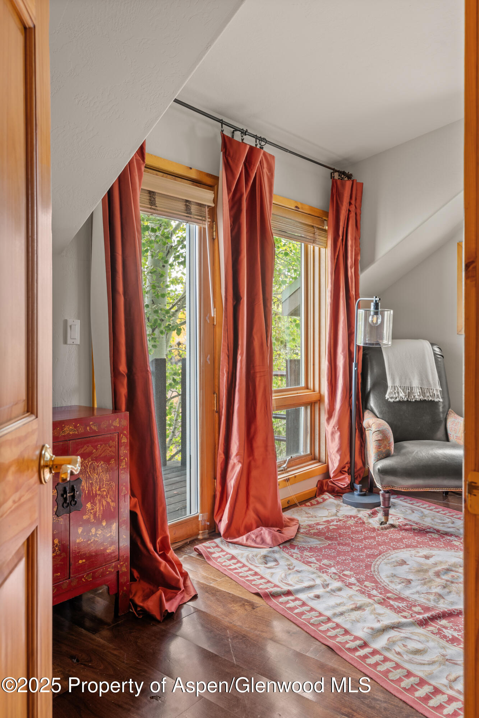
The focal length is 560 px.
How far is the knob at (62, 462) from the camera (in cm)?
105.5
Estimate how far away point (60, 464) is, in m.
1.019
